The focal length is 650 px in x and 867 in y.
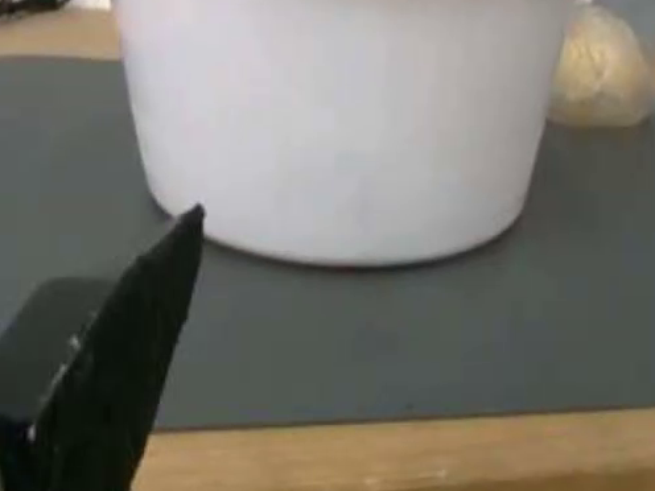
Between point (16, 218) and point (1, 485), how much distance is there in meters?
0.247

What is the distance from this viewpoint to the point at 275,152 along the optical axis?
25.1 cm

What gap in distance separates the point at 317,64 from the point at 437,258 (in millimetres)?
90

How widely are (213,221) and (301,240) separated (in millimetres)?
39

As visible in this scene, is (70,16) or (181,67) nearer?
(181,67)

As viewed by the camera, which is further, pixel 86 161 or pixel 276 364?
pixel 86 161

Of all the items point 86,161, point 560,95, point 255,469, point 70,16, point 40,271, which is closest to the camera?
point 255,469

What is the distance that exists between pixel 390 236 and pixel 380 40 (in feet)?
0.217

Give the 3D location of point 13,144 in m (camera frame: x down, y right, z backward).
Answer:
(-0.043, -0.174, -0.379)

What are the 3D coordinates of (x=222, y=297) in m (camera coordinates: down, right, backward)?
(0.015, -0.040, -0.255)

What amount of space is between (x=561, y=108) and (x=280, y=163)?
0.963 feet

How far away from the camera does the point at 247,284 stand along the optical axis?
26.5 centimetres

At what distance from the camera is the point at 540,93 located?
28.1 centimetres

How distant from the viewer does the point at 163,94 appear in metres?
0.264

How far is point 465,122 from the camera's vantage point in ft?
0.838

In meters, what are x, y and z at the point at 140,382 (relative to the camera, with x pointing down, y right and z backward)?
(0.017, -0.030, -0.108)

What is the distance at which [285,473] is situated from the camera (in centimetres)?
18.5

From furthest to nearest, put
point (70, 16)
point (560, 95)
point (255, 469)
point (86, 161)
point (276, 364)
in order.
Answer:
point (70, 16)
point (560, 95)
point (86, 161)
point (276, 364)
point (255, 469)

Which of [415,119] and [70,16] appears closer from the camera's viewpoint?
[415,119]

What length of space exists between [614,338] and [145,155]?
0.210m

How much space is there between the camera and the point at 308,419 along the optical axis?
20.3 centimetres

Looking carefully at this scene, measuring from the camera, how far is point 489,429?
0.201 metres

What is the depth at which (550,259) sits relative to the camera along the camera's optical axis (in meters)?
0.293
